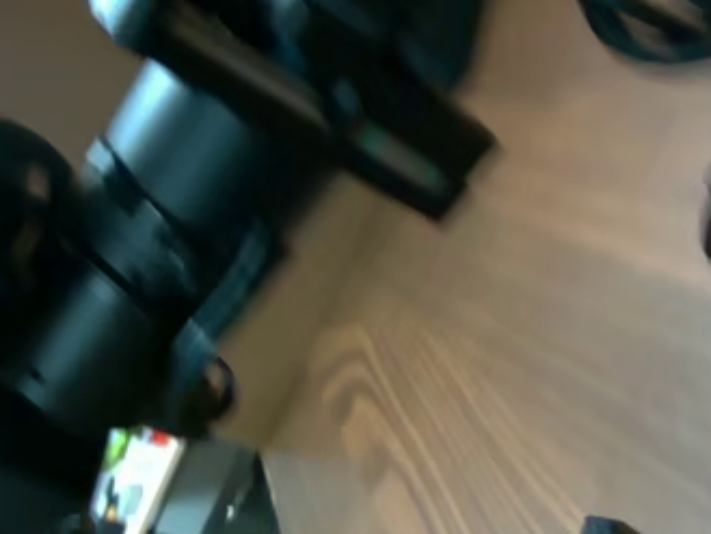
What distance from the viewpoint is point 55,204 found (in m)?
0.184

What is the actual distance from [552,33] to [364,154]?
0.545 meters

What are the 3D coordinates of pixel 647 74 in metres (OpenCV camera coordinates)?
(0.202, -0.133, 0.491)

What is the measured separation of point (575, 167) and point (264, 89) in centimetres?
42.1

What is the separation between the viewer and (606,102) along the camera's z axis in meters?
0.524

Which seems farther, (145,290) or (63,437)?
(63,437)

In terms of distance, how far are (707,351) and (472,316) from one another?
240mm

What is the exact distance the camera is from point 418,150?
0.168m

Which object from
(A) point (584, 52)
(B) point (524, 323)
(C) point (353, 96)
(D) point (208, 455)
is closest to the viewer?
(C) point (353, 96)

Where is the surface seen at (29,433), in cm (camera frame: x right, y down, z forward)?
(-9.4, 4.8, 19.9)

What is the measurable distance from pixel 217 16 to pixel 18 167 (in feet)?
0.227

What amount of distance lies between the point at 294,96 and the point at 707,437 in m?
0.282

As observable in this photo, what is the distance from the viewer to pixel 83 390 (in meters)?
0.187

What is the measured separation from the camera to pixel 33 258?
0.605 ft

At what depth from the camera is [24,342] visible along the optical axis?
0.188 meters

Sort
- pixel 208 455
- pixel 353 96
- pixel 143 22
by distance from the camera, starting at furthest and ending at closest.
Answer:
pixel 208 455 → pixel 353 96 → pixel 143 22

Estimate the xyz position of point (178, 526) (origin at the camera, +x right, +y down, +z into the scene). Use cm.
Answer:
(-63.5, 92.9, 246.3)

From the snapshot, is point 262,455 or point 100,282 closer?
point 100,282

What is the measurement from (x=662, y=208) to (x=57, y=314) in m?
0.360

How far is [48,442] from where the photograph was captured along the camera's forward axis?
0.202m

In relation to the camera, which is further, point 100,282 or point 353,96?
point 100,282

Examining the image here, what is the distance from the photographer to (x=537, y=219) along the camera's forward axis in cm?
54.6

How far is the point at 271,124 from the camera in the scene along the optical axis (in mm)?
152
